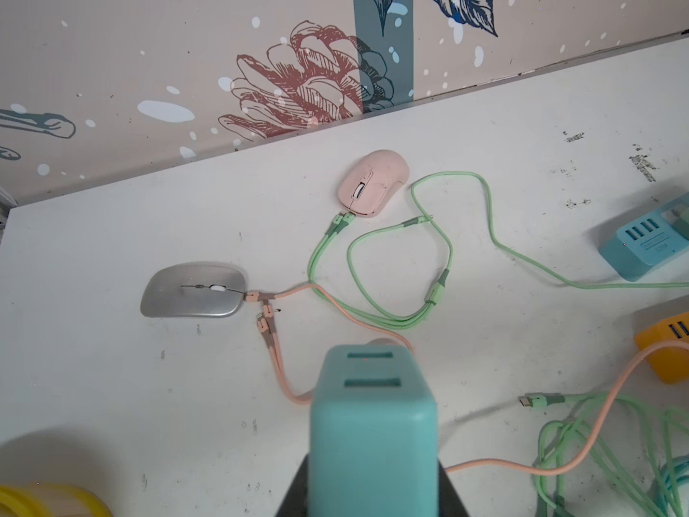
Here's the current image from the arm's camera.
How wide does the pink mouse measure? About 2.3 in
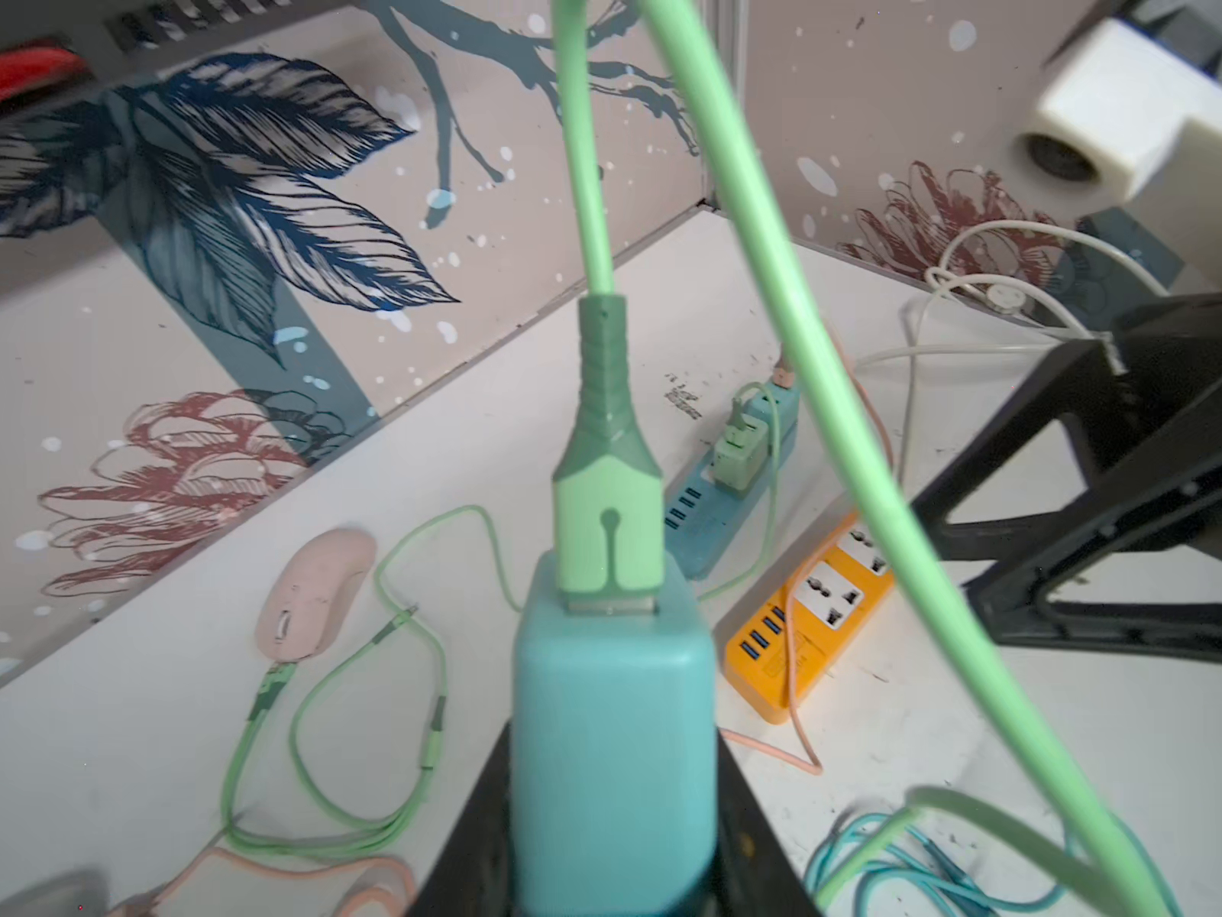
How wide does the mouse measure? About 2.2 in
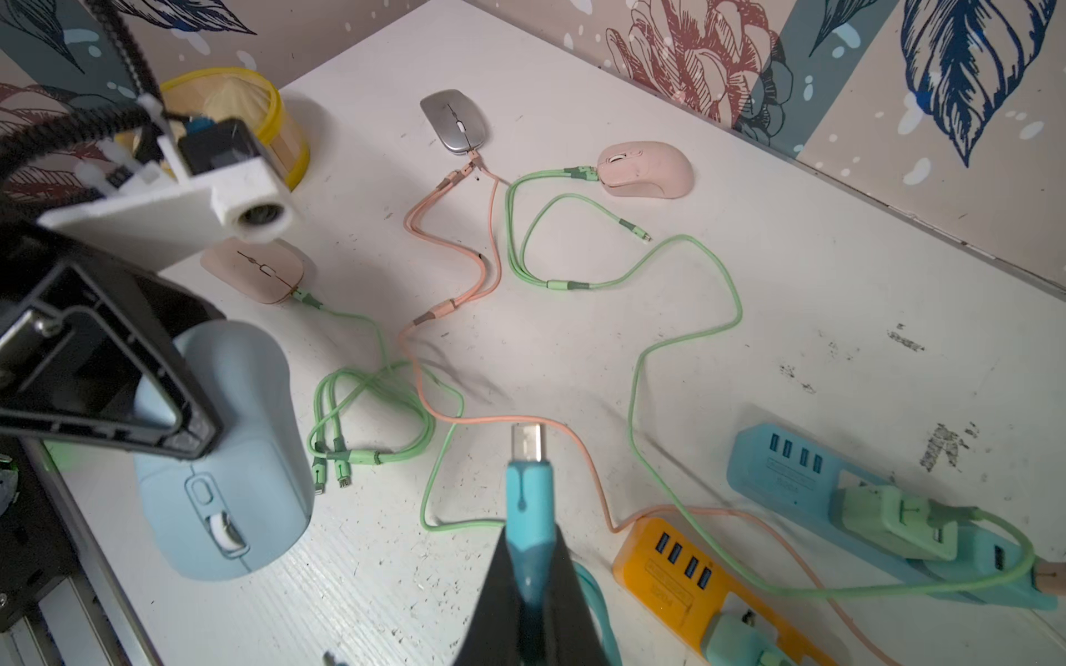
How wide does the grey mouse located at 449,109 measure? About 2.3 in
